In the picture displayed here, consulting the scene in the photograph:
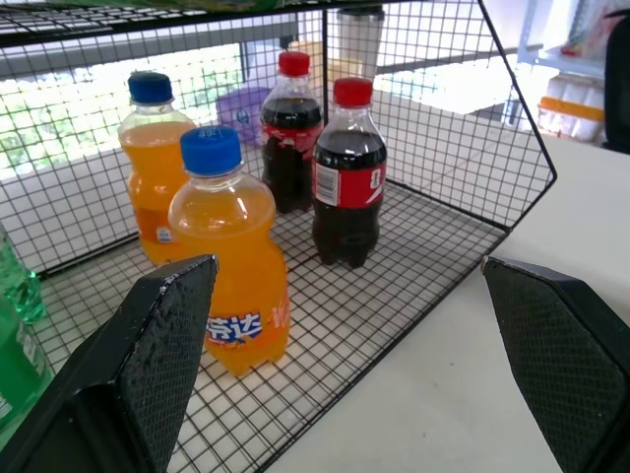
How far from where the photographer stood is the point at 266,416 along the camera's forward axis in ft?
0.76

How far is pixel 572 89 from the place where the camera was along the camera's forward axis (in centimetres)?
134.3

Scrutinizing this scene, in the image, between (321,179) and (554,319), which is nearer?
(554,319)

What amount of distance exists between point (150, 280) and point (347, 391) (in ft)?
0.65

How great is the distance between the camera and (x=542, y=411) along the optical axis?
77mm

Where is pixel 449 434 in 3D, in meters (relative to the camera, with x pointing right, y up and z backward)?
(0.078, -0.114, -0.222)

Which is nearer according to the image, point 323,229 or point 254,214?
point 254,214

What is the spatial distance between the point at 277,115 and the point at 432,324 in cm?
22.7

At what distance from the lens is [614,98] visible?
1.06 m

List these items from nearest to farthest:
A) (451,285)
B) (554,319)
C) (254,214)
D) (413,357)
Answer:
(554,319) < (254,214) < (413,357) < (451,285)

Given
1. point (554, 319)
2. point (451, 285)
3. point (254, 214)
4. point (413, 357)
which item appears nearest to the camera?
point (554, 319)

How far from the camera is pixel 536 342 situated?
7.9 cm

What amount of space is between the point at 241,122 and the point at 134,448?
0.54 m

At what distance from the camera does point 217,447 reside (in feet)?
0.71

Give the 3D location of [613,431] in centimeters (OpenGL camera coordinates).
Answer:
(4.6, -3.0, -5.9)

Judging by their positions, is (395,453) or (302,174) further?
(302,174)

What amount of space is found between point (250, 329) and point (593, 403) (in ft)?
0.61

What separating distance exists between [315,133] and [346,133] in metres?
0.08

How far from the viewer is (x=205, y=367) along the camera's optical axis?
262mm

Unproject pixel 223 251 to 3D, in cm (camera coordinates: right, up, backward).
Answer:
(-4.7, -0.7, -20.1)

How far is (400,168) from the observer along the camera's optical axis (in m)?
0.50

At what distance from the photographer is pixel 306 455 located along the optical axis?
212 millimetres

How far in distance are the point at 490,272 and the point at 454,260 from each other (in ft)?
0.87
